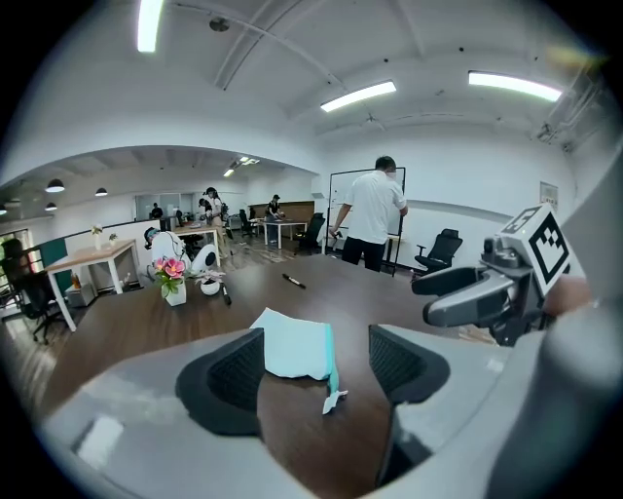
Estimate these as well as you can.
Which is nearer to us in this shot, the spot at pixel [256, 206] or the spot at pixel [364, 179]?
spot at pixel [364, 179]
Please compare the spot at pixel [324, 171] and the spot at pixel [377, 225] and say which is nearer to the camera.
spot at pixel [377, 225]
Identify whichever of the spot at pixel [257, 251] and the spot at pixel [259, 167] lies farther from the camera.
spot at pixel [259, 167]
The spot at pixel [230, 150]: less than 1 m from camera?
No
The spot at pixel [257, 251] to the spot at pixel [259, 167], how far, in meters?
3.52
